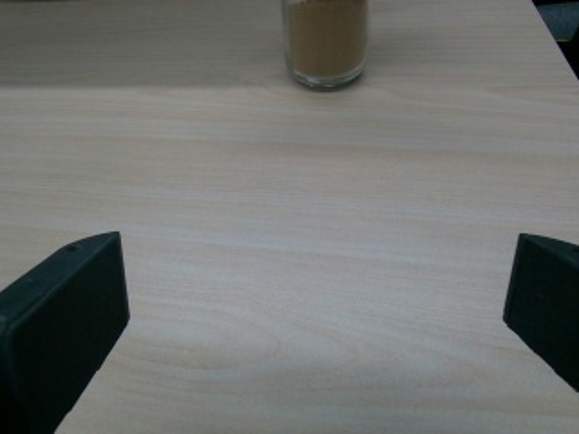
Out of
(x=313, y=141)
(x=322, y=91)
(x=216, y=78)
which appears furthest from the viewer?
(x=216, y=78)

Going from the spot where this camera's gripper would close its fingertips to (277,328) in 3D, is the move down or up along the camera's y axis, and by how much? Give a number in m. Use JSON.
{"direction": "down", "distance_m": 0.035}

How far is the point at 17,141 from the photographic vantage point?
24.9 cm

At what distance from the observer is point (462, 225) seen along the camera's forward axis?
0.18 metres

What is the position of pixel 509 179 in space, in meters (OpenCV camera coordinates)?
(0.109, -0.018, 0.197)

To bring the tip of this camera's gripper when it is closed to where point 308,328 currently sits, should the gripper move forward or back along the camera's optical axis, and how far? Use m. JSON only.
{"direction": "forward", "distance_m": 0.041}

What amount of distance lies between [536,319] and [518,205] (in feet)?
0.40

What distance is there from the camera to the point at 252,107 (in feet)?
0.84

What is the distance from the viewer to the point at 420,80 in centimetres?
26.2

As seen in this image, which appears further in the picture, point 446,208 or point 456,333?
point 446,208

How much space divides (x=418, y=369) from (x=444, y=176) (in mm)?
103

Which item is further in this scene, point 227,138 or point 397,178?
point 227,138

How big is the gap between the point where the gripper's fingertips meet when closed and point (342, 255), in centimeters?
6.5

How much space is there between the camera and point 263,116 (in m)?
0.25

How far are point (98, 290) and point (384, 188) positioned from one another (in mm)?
152

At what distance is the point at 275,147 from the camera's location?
22.7 centimetres

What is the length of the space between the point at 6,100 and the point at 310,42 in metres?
0.23

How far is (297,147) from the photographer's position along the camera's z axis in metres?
0.23

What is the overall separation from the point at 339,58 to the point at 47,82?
22.7cm

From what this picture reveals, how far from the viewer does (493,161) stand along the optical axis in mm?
207

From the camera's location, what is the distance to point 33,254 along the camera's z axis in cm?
18.6

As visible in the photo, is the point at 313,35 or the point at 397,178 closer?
the point at 397,178

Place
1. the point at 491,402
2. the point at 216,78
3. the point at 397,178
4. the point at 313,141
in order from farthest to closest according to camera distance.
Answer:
the point at 216,78, the point at 313,141, the point at 397,178, the point at 491,402

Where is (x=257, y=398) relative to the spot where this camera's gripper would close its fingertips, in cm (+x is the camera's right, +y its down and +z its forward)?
(-1.7, 5.5, 2.4)

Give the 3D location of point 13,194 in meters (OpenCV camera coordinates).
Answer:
(-0.156, -0.013, 0.216)

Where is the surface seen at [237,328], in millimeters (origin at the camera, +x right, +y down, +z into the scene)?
(-20, 44, 155)

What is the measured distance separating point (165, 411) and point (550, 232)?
0.572 ft
